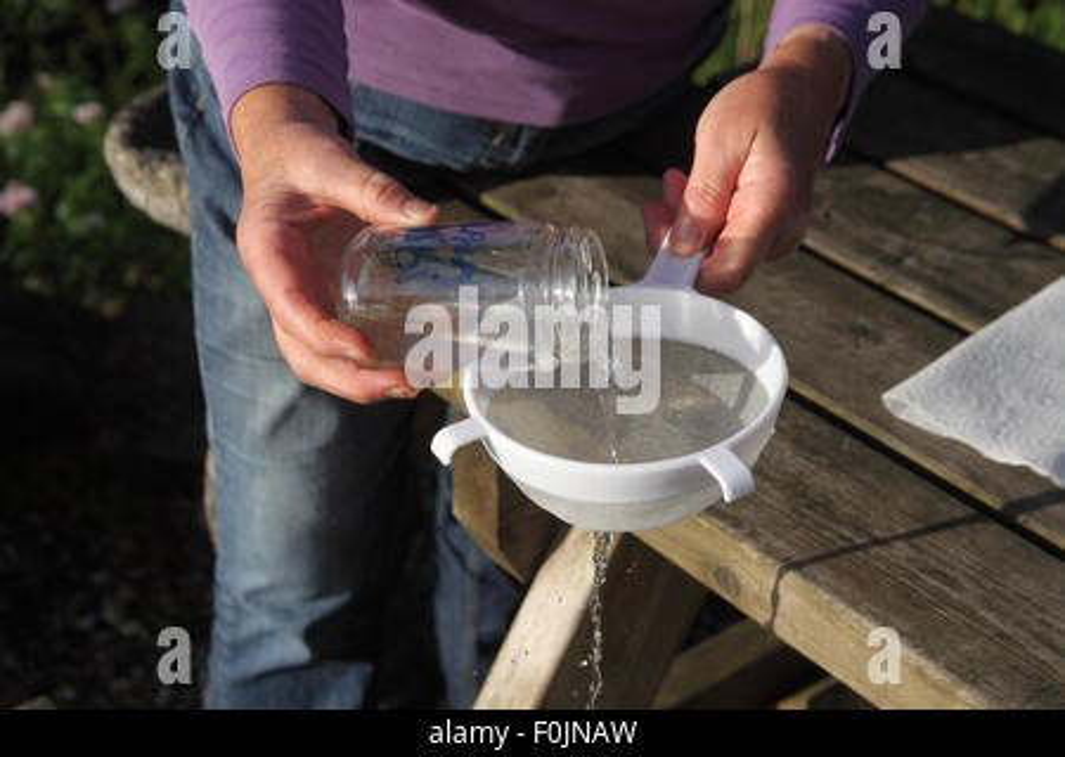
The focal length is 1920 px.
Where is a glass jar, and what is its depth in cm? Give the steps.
Pixel: (465, 277)
Opposite edges: (339, 296), (604, 261)
Apparent size = sqrt((604 - 339)^2 + (296 - 261)^2) = 267 px
Physical size ≈ 13.1 cm
Depth = focal length * physical size / apparent size = 1920 * 13.1 / 267 = 94.2 cm
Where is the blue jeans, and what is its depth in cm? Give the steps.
Pixel: (323, 445)
Opposite edges: (323, 706), (356, 86)
Apparent size = sqrt((356 - 323)^2 + (706 - 86)^2) = 621 px
Physical size ≈ 38.7 cm
Depth = focal length * physical size / apparent size = 1920 * 38.7 / 621 = 119.7 cm
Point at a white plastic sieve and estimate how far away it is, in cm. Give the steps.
Pixel: (659, 476)
Opposite edges: (526, 495), (772, 339)
Apparent size = sqrt((772 - 526)^2 + (495 - 339)^2) = 291 px
Physical size ≈ 13.1 cm
Depth = focal length * physical size / apparent size = 1920 * 13.1 / 291 = 86.4 cm
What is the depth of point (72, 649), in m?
1.628
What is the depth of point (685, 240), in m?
0.962
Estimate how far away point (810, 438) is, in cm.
97.5
